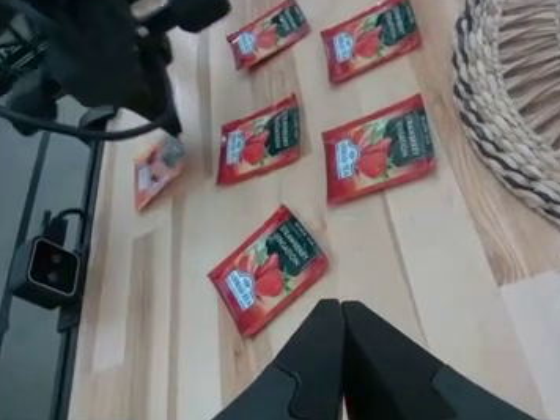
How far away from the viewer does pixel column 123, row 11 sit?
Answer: 355 mm
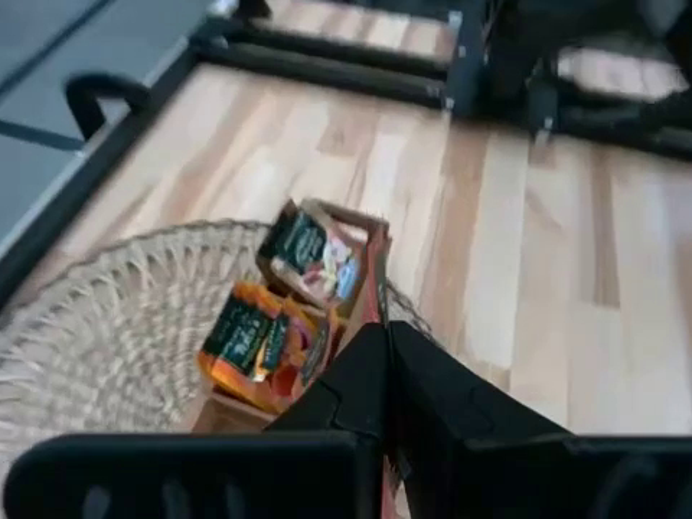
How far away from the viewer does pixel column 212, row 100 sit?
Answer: 536 mm
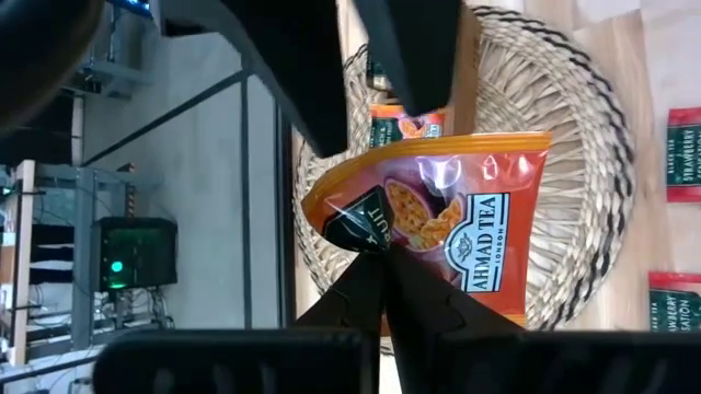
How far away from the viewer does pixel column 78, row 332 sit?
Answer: 2184 mm
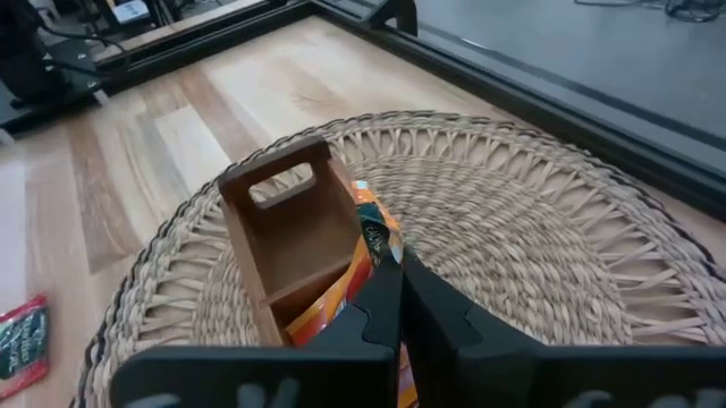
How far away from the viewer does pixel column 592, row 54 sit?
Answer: 1882 mm
